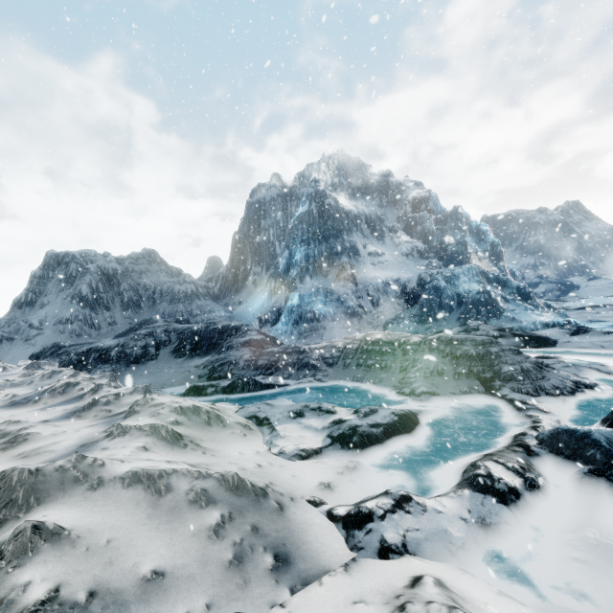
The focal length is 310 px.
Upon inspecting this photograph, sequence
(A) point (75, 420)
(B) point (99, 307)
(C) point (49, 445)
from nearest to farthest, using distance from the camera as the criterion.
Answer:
(C) point (49, 445)
(A) point (75, 420)
(B) point (99, 307)

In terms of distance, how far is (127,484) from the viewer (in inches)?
160

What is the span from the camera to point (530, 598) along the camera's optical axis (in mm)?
3311

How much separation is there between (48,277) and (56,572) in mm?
37380

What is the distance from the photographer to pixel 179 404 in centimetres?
775

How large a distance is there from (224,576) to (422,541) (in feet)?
8.00

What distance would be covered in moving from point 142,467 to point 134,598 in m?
1.80

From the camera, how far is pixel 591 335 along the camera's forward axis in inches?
601

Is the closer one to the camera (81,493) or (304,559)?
(304,559)

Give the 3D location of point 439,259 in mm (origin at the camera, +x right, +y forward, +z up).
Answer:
(17231, 39812, 6158)

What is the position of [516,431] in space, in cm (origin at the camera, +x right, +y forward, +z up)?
(470, 685, -279)

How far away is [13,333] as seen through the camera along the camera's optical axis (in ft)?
84.1

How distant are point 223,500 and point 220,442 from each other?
275cm

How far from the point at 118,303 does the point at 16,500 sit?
31939 mm

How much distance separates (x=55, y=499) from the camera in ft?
12.0

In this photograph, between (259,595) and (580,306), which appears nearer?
(259,595)

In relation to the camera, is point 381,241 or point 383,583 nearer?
point 383,583

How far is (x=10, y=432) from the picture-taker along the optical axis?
666cm

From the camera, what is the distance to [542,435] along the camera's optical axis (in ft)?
19.5

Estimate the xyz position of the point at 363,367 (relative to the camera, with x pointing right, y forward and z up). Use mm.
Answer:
(2355, 12664, -2513)

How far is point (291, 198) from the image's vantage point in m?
51.5

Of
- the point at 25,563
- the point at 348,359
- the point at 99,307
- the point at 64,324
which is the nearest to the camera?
the point at 25,563

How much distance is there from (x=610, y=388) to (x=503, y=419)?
13.7 feet
